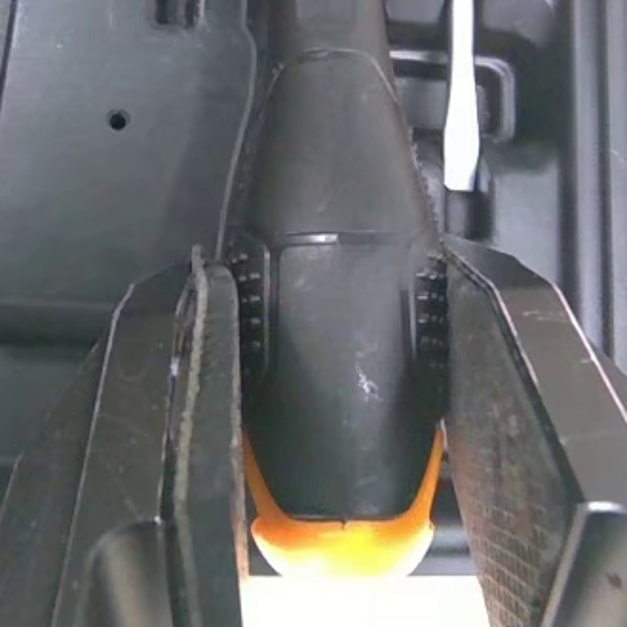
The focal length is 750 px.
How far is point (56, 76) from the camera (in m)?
0.119
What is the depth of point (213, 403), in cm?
6.4
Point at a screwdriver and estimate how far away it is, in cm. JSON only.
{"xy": [335, 265], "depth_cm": 8.4}
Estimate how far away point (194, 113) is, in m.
0.122
